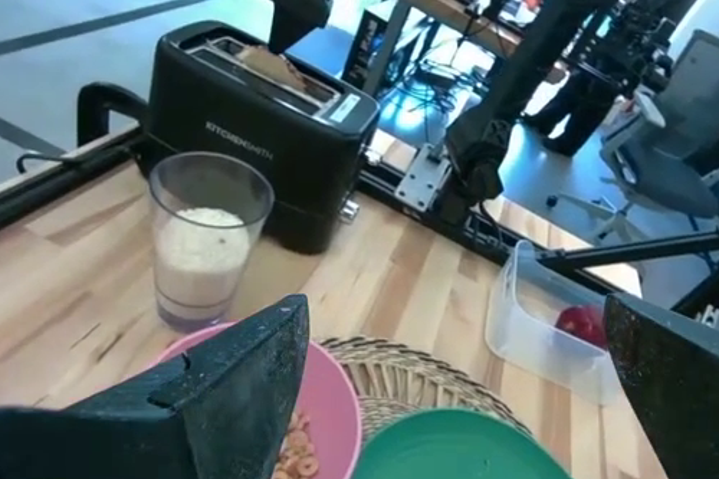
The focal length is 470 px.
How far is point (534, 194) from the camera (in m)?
2.681
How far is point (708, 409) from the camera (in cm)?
7.4
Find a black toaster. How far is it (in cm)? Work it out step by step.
Pixel: (262, 122)
Opposite edges: (152, 81), (353, 183)
Apparent size = sqrt((353 - 152)^2 + (183 - 81)^2) = 225 px
Physical size ≈ 21.8 cm
Depth = focal length * physical size / apparent size = 470 * 21.8 / 225 = 45.5 cm
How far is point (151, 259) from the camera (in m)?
0.446
